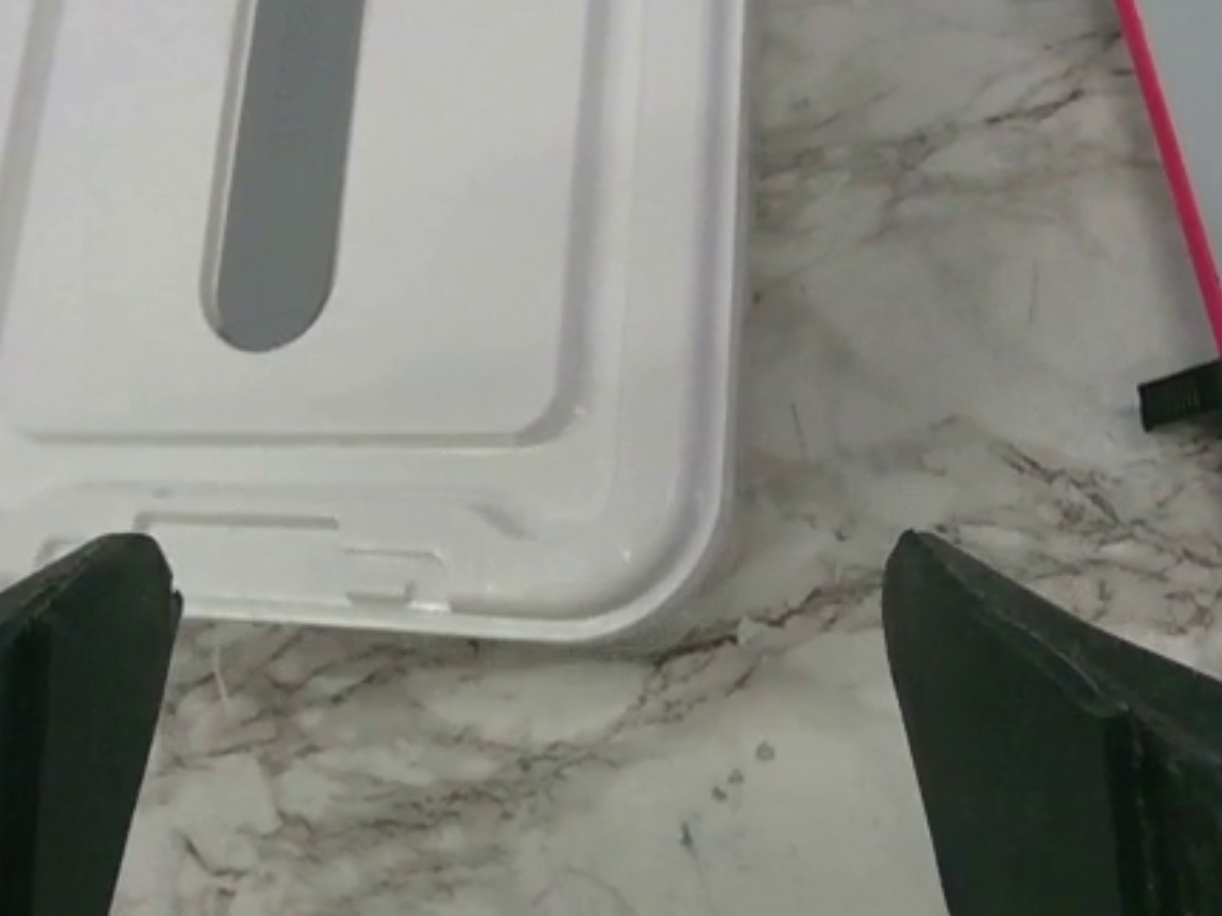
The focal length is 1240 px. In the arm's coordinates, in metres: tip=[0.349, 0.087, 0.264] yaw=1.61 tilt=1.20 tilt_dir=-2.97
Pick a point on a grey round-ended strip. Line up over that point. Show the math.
Grey round-ended strip: at (279, 239)
Spot straight below the gripper: (830, 695)
Gap right in the picture ≈ -0.097 m
Gap up in the picture ≈ 0.098 m
Picture right, in the arm's axes = (cos(yaw), sin(yaw)) = (cos(1.61), sin(1.61)) = (-0.039, 0.999)
Picture up, in the arm's axes = (-sin(yaw), cos(yaw)) = (-0.999, -0.039)
Move = gap right × picture right + gap up × picture up = -0.097 × (-0.039, 0.999) + 0.098 × (-0.999, -0.039) = (-0.094, -0.101) m
Target = tip + move = (0.349, 0.087) + (-0.094, -0.101) = (0.255, -0.014) m
Length of the move = √((-0.094)² + (-0.101)²) = 0.138 m
Lined up before the move (within 0.02 m)? 0.138 ≥ 0.02, so no
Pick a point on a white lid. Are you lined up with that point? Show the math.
White lid: at (429, 466)
Spot straight below the gripper: (830, 695)
Gap right in the picture ≈ -0.058 m
Gap up in the picture ≈ 0.040 m
Picture right, in the arm's axes = (cos(yaw), sin(yaw)) = (cos(1.61), sin(1.61)) = (-0.039, 0.999)
Picture up, in the arm's axes = (-sin(yaw), cos(yaw)) = (-0.999, -0.039)
Move = gap right × picture right + gap up × picture up = -0.058 × (-0.039, 0.999) + 0.040 × (-0.999, -0.039) = (-0.038, -0.060) m
Target = tip + move = (0.349, 0.087) + (-0.038, -0.060) = (0.311, 0.027) m
Length of the move = √((-0.038)² + (-0.060)²) = 0.071 m
Lined up (within 0.02 m)? 0.071 ≥ 0.02, so no
